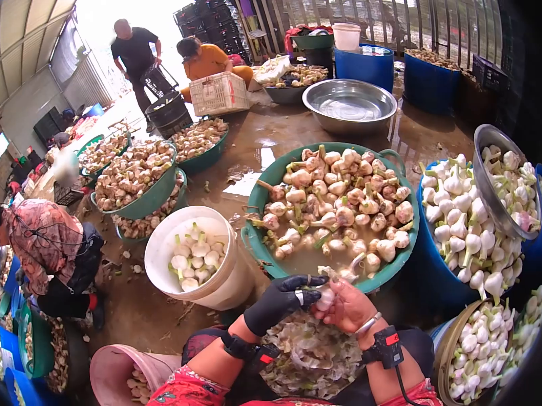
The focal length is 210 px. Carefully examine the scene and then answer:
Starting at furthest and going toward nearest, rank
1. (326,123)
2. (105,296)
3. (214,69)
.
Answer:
(214,69), (326,123), (105,296)

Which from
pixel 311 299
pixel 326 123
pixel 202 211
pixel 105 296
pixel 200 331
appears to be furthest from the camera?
pixel 326 123

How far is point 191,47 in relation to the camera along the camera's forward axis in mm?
1247

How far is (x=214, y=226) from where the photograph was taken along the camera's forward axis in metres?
0.79

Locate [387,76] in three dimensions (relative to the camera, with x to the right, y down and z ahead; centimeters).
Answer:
(104.1, -106.4, 133.9)

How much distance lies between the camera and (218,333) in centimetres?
36.6

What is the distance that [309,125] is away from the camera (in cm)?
147.7

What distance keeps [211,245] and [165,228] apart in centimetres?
19.0

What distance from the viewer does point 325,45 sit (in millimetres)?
1639

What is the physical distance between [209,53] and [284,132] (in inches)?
39.39

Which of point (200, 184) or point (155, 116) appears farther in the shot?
point (155, 116)

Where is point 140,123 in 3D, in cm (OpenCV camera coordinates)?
(-174.0, -106.9, 225.5)

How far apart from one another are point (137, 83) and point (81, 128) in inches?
216.02

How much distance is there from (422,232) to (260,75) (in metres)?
1.78

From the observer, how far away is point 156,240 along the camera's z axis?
2.062ft

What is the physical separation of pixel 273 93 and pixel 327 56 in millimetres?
869

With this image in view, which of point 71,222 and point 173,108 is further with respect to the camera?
point 173,108

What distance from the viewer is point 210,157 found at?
4.394 ft

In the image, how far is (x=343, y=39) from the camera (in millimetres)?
1286

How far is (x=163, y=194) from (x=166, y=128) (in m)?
0.83

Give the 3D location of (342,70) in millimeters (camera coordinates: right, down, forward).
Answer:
(668, -1154, 1496)

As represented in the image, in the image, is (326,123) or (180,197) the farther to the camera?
(326,123)

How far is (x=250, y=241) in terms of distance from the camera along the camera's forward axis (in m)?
0.56
